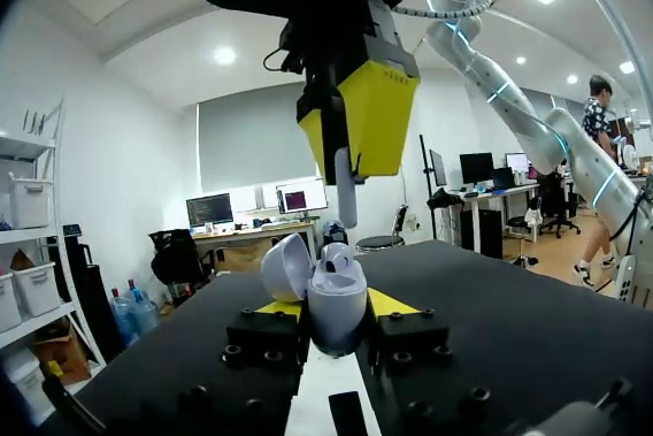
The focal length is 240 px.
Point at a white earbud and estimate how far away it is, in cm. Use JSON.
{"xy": [345, 196], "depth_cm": 9.2}
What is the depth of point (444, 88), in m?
2.841
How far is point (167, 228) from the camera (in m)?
2.277
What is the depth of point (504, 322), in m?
0.211
